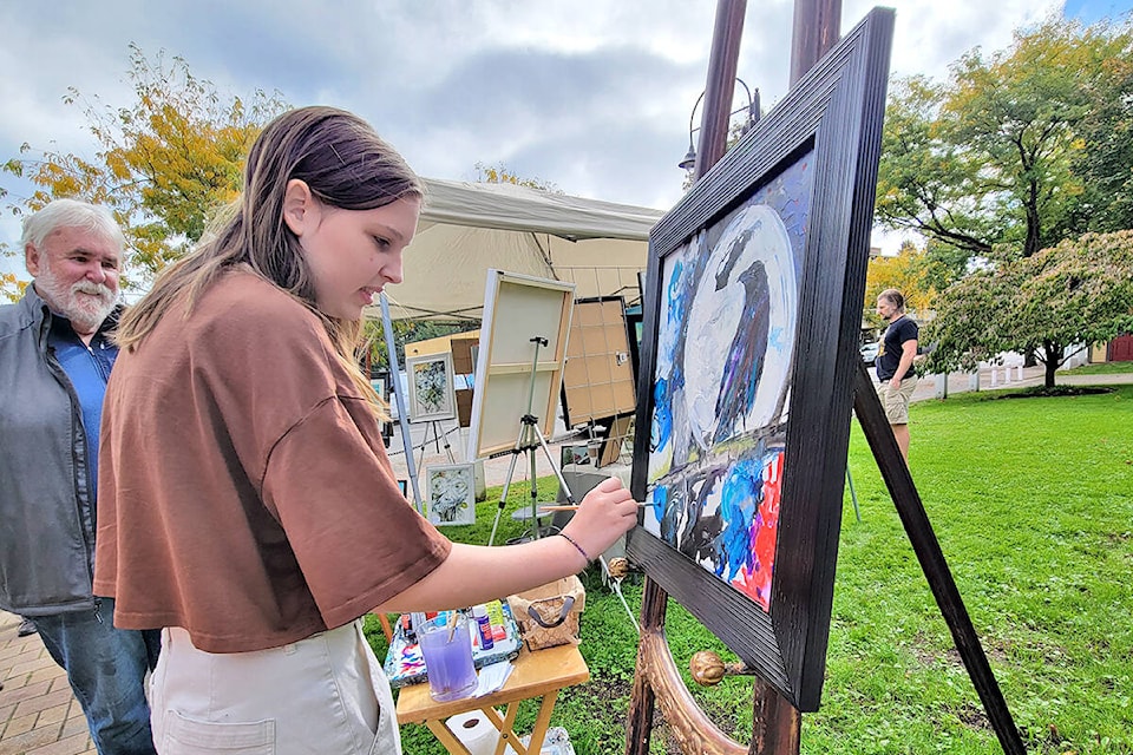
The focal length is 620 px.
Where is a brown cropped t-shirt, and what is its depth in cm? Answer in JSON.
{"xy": [247, 480], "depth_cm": 74.5}
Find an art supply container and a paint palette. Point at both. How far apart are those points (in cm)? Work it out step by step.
Art supply container: at (447, 656), depth: about 140.5 cm
Paint palette: at (414, 663), depth: about 153.9 cm
Offset across the image: about 13.3 cm
Depth offset = 153.9 - 140.5 = 13.4 cm
Distance = sqrt(offset across the image^2 + depth offset^2) = sqrt(13.3^2 + 13.4^2) = 18.9 cm
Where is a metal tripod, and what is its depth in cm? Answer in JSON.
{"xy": [530, 446], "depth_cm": 285.4}
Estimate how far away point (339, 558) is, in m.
0.689
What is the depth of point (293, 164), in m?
0.813
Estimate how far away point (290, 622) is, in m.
0.772
